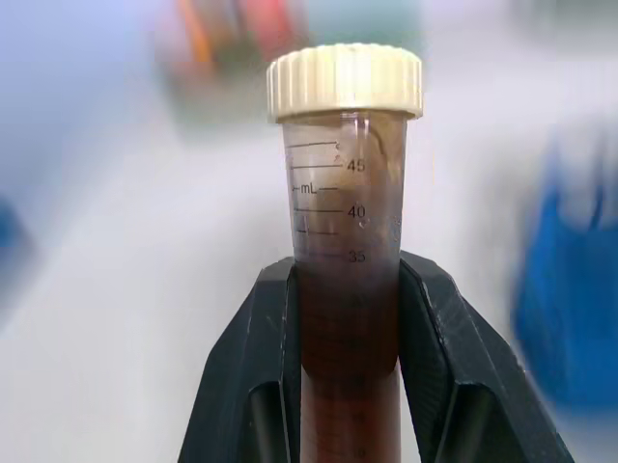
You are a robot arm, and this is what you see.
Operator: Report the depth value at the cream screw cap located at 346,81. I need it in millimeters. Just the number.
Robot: 69
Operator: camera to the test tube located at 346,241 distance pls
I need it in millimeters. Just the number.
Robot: 76
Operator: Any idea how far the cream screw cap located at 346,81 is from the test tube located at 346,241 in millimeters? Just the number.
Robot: 30
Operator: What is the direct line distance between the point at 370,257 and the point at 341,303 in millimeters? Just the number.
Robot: 11
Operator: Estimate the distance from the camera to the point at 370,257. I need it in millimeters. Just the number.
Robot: 77
